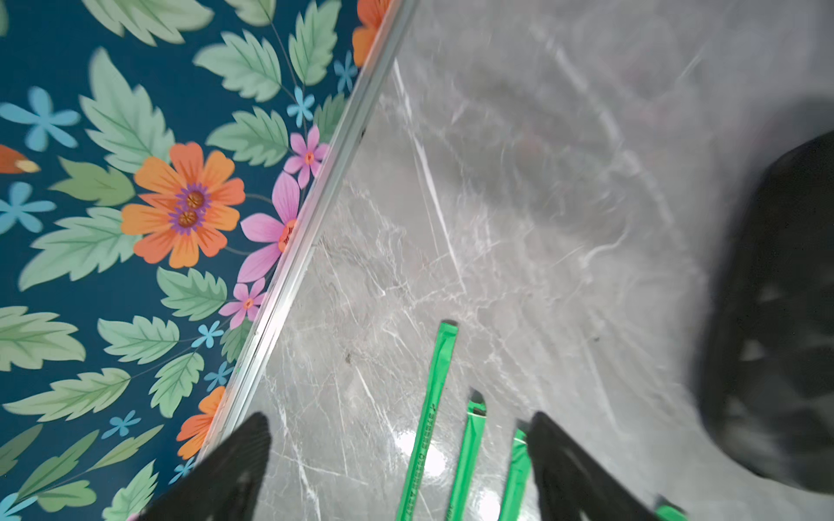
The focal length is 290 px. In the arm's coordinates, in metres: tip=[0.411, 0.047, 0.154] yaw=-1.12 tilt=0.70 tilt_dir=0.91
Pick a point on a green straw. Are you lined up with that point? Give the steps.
Green straw: at (447, 333)
Where the gripper would land, going straight down: (465, 359)
Error right in the picture ≈ -0.013 m
Error up in the picture ≈ 0.017 m
Picture right, in the arm's axes = (cos(yaw), sin(yaw)) = (cos(-1.12), sin(-1.12)) = (0.436, -0.900)
Picture up, in the arm's axes = (-sin(yaw), cos(yaw)) = (0.900, 0.436)
Move = error right × picture right + error up × picture up = -0.013 × (0.436, -0.900) + 0.017 × (0.900, 0.436) = (0.010, 0.019) m
New position = tip + move = (0.411, 0.047) + (0.010, 0.019) = (0.421, 0.066) m
Length of the move = √(0.010² + 0.019²) = 0.021 m
Lined up (within 0.02 m)? 0.021 ≥ 0.02, so no
